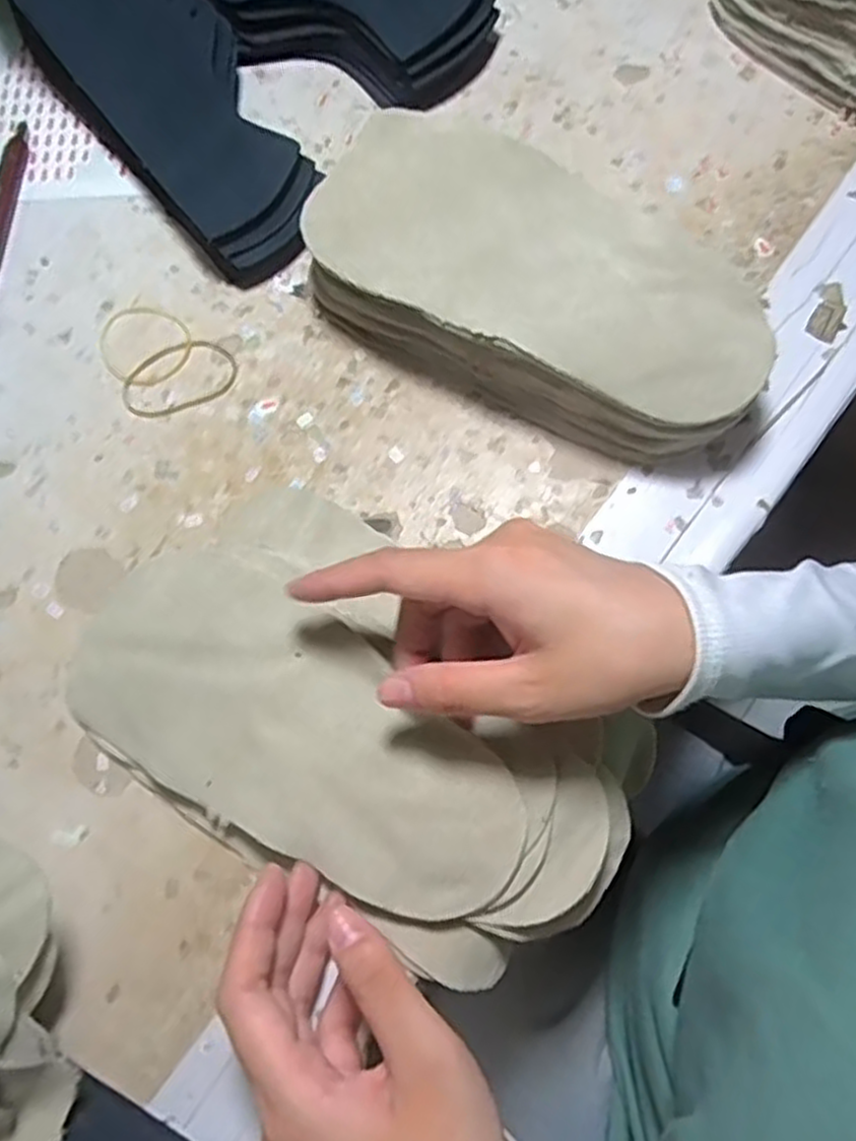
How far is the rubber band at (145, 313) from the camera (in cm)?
38.6
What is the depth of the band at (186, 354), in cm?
37.8
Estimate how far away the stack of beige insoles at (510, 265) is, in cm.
35.6
